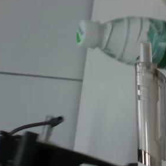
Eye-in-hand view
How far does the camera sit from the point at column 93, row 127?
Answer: 31.3 inches
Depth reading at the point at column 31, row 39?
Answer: 33.3 inches
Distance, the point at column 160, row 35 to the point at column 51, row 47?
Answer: 19.1 inches
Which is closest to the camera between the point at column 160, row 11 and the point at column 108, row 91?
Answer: the point at column 160, row 11
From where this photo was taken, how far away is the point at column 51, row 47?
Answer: 34.1 inches
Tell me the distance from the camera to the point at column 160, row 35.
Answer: 16.2 inches
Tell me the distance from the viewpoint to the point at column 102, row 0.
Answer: 32.4 inches
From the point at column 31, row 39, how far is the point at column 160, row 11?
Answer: 14.3 inches
